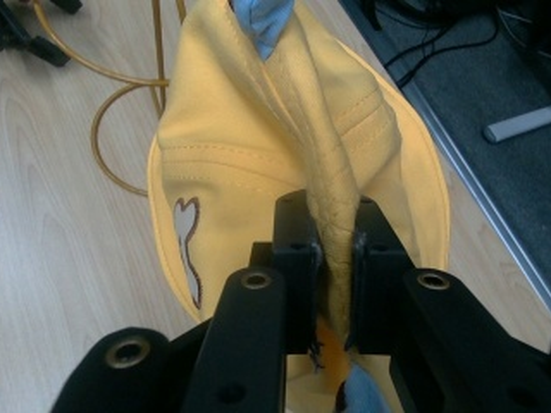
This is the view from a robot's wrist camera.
Query: So how far away from us is the yellow hat at (248, 147) in this picture? Roughly is fine.
Result: about 0.12 metres
Query: If you measured straight from point (324, 150) to point (26, 121) with a ruler, what would you get? Roughly is fine.
Result: about 0.43 metres
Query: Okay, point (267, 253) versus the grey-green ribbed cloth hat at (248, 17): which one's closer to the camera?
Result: no grey-green ribbed cloth hat in this image
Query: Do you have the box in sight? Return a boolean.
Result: false
